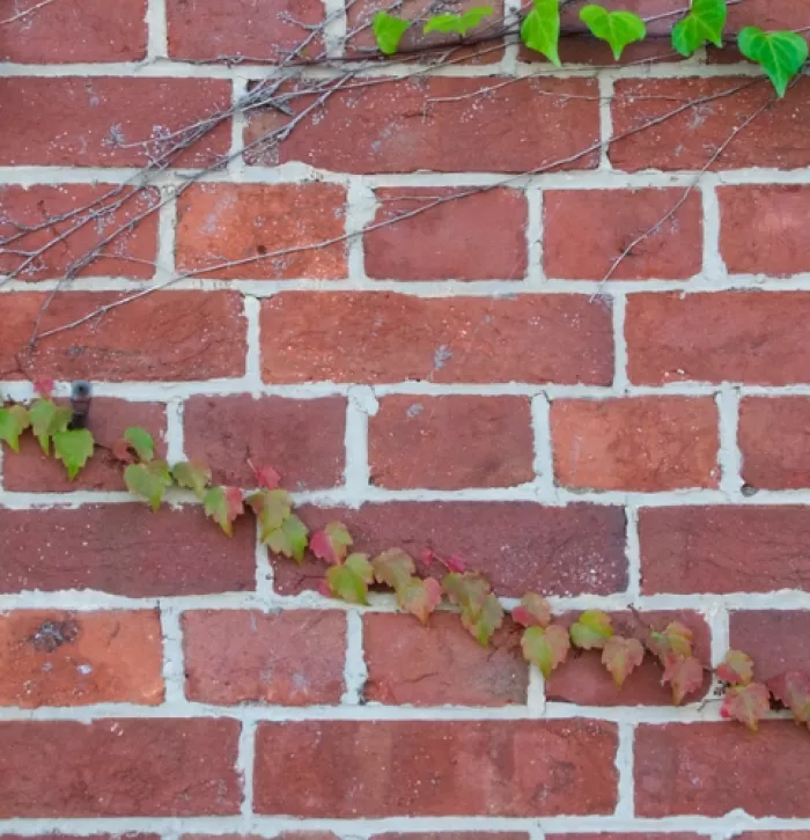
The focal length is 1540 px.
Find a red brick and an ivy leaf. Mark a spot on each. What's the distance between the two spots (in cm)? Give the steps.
Red brick: at (434, 767), depth ~ 93.0 cm
Ivy leaf: at (774, 53), depth ~ 90.8 cm
Difference across the image ~ 47.1 cm
Depth difference = 93.0 - 90.8 = 2.2 cm
Total distance = sqrt(difference across the image**2 + depth difference**2) = sqrt(47.1**2 + 2.2**2) = 47.2 cm
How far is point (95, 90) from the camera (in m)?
0.939
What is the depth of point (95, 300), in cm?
93.9
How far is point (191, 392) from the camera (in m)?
0.938
